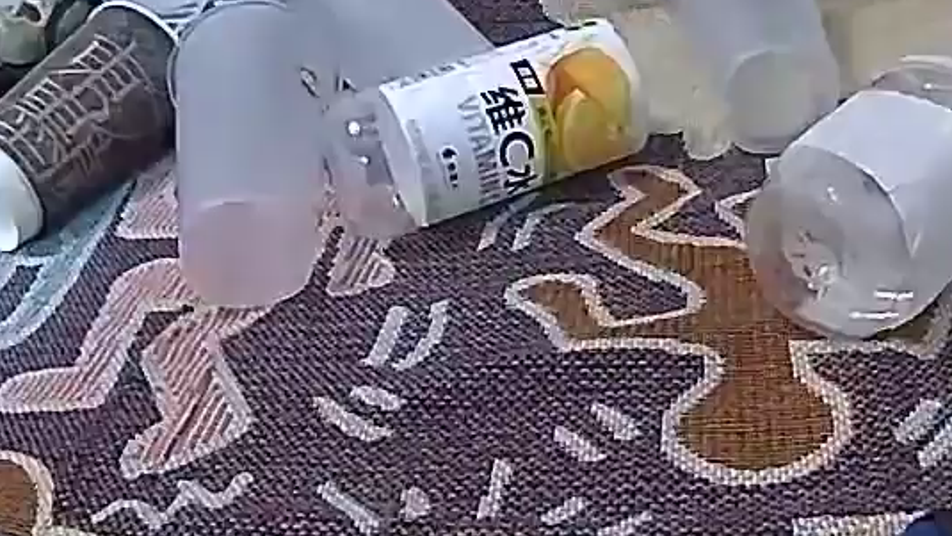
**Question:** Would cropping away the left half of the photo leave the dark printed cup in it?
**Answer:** No.

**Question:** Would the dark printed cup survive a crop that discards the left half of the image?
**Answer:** No.

